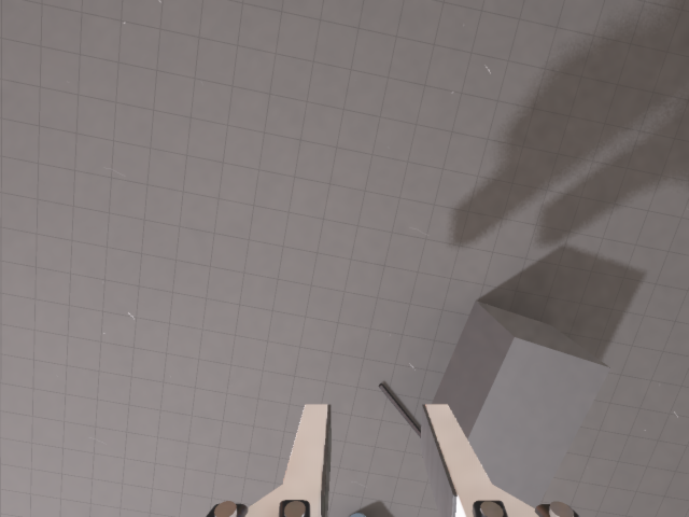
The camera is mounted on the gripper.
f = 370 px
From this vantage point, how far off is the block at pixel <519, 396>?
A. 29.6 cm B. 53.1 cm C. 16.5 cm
C
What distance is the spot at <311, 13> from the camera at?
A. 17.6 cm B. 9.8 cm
A
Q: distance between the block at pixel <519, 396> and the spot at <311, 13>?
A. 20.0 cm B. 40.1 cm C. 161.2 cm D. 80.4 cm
A
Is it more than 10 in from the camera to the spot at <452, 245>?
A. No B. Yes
A
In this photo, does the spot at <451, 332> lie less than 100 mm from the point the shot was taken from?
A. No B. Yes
A
